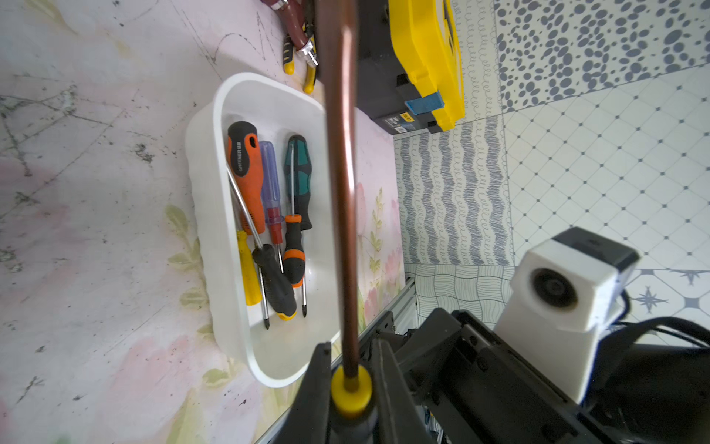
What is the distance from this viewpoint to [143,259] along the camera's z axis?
0.184 metres

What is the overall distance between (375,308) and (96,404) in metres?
0.428

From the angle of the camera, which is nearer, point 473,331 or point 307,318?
point 473,331

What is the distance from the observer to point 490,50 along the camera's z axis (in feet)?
2.064

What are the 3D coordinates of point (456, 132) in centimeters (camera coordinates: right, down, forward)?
(29.0, -21.5, 68.1)

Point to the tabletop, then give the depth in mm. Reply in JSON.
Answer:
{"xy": [96, 192], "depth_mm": 165}

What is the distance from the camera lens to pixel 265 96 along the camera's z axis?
0.764 ft

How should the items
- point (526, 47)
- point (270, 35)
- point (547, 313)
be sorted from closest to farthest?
point (547, 313), point (270, 35), point (526, 47)

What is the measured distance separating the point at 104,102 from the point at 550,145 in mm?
757

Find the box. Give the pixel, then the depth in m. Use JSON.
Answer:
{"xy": [200, 161], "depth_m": 0.192}

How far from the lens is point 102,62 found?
6.74 inches

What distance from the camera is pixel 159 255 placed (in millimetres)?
194

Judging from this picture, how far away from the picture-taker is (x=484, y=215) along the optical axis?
658 mm

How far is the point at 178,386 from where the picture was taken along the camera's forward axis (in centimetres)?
19.9

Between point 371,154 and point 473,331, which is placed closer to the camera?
point 473,331

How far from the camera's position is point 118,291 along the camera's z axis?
0.561 feet

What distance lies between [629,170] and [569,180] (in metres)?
0.095

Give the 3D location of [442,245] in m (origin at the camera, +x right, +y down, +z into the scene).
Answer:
(0.267, 0.078, 0.720)

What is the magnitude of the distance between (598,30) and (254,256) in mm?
791
